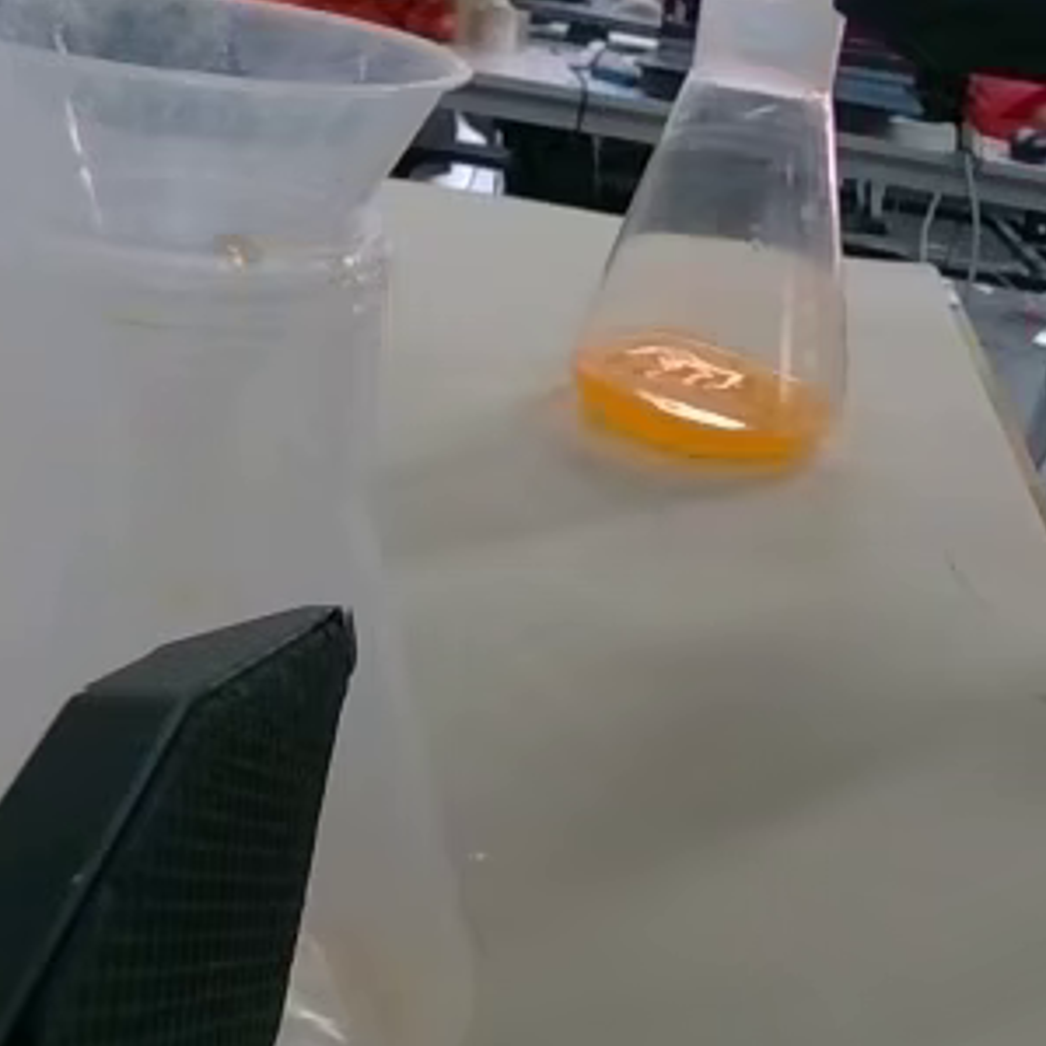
Question: Going by the picture, should the bottle located at [711, 341] be shifted left or right to make it more off-centre?
a: right
b: left
Answer: a

Question: If the image were mistakenly rotated a full 360 degrees, which side of centre would the bottle located at [711, 341] land on, left or right?
a: right
b: left
Answer: a

